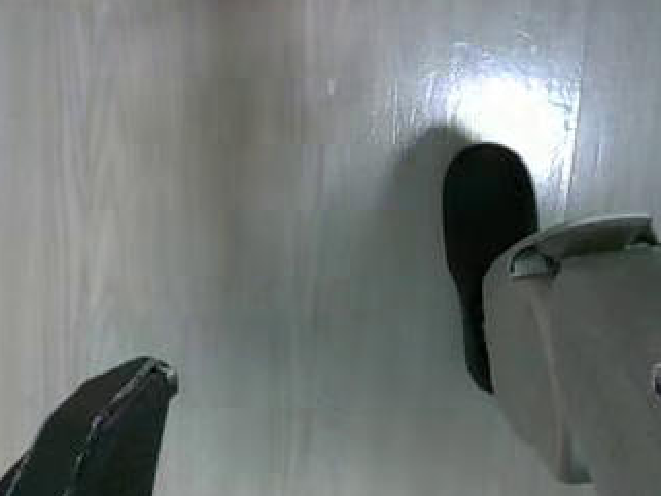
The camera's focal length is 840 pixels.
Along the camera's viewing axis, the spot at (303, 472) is 67.0 cm out.
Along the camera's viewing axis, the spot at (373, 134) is 61.3 cm out.
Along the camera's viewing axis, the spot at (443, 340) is 64.2 cm out.
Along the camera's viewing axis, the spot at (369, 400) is 65.5 cm out.
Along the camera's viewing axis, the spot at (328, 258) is 63.5 cm out.
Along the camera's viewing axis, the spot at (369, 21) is 59.5 cm out.
